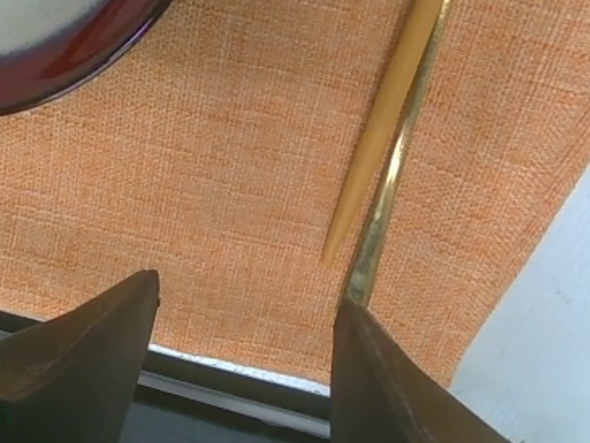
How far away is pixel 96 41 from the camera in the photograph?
0.613 ft

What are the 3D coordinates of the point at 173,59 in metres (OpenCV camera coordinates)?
(-0.040, -0.053, 0.202)

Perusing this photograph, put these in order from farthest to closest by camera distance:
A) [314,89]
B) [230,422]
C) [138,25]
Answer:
[230,422], [314,89], [138,25]

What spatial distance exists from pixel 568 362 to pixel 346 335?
0.176 m

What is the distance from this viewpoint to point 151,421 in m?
0.291

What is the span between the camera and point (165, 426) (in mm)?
293

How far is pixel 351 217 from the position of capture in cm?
22.8

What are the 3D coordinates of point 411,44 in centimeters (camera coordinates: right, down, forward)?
(3.6, -5.5, 19.6)

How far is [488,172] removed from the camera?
21.7cm

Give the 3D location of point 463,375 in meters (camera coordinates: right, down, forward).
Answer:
(0.071, 0.066, 0.274)

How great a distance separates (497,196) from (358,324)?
0.373ft

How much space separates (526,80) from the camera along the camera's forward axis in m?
0.203

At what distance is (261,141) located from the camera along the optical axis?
0.218 meters

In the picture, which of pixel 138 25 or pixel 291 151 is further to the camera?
pixel 291 151

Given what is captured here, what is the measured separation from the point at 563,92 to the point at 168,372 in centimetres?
19.3

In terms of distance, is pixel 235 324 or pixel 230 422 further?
pixel 230 422

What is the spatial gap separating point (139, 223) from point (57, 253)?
1.38 inches

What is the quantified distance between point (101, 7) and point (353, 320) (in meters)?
0.124

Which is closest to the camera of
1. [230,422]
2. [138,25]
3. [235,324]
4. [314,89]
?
[138,25]

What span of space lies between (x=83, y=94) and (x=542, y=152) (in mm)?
155

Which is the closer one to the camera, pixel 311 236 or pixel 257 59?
pixel 257 59

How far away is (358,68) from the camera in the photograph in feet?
0.674

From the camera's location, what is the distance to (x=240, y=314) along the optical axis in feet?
0.816
